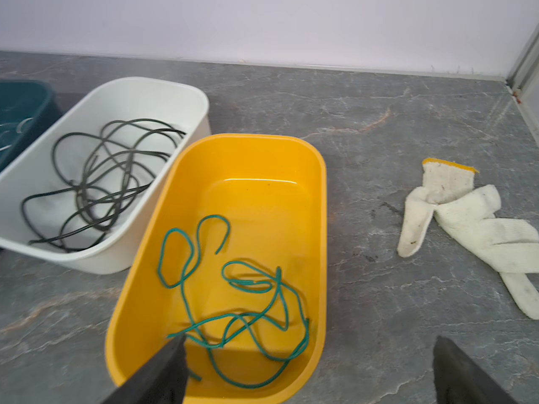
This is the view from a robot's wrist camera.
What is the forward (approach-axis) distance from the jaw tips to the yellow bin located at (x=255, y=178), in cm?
Looks like 27.6 cm.
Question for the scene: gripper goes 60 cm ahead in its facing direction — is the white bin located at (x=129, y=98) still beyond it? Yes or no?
No.
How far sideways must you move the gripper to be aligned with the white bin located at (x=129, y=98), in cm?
Roughly 25.1 cm to the left.
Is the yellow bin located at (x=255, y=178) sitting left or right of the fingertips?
Left, I think.
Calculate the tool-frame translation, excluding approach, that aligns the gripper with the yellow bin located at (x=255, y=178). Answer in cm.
The gripper should go 6.5 cm to the left and 6.3 cm down.
